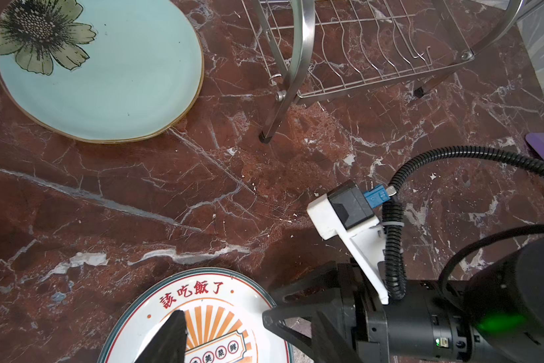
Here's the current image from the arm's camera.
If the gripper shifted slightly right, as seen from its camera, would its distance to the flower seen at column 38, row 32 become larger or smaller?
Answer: larger
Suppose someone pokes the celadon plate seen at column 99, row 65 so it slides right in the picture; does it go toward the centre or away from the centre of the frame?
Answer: toward the centre
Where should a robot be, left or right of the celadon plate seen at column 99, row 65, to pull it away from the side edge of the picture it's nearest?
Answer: right
